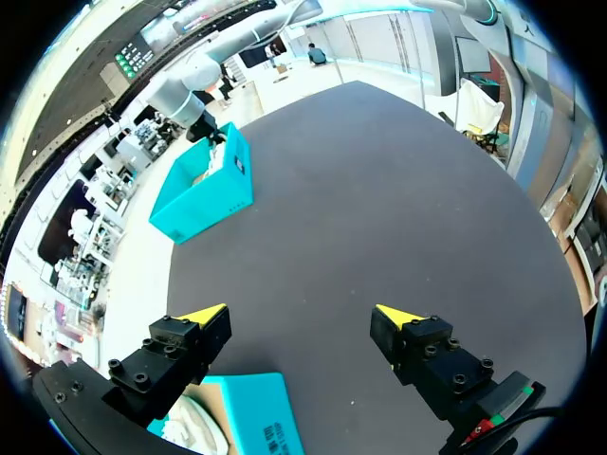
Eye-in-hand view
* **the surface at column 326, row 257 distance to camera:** 36.2 centimeters
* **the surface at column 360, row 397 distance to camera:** 21.0 centimeters
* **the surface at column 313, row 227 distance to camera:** 40.8 centimeters
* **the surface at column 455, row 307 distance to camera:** 22.6 centimeters
